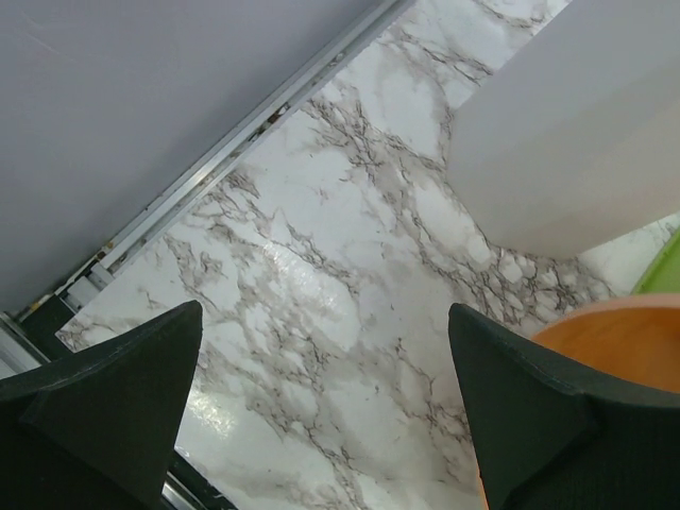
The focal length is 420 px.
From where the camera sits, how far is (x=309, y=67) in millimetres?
480

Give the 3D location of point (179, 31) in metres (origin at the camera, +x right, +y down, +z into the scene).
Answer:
(-0.119, -0.166, 0.298)

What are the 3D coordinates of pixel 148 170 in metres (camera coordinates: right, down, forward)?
(-0.189, -0.087, 0.400)

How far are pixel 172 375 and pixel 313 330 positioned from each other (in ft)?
0.974

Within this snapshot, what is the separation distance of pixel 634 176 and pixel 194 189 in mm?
389

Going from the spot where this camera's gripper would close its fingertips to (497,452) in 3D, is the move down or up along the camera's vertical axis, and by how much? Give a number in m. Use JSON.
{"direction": "down", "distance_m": 0.029}

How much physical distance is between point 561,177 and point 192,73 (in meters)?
0.315

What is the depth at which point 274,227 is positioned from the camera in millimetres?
428

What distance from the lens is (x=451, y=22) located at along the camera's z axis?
49.3 centimetres

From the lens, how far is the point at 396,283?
17.11 inches

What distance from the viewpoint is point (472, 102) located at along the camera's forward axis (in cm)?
43.2

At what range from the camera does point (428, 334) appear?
43.0 cm

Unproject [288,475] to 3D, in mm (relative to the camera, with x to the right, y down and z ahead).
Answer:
(-52, 204, 392)

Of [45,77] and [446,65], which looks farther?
[446,65]

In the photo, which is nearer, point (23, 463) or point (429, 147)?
point (23, 463)

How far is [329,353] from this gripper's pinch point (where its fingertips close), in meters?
0.276

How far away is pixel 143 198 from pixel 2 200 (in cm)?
15.1

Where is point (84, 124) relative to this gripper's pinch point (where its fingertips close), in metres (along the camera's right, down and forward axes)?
(-0.177, -0.115, 0.142)

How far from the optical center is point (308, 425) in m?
0.401

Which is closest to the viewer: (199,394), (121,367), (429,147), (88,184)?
(121,367)

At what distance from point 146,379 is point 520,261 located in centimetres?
42.8

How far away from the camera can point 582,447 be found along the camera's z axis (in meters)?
0.067

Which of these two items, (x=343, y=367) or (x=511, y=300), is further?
(x=511, y=300)

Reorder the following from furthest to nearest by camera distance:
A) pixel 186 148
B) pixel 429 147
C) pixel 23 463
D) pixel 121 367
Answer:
pixel 429 147
pixel 186 148
pixel 121 367
pixel 23 463

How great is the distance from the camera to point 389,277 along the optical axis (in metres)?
0.434

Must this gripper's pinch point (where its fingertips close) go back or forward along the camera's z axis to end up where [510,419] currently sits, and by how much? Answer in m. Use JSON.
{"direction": "back", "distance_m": 0.053}

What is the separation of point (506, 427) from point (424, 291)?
1.123 ft
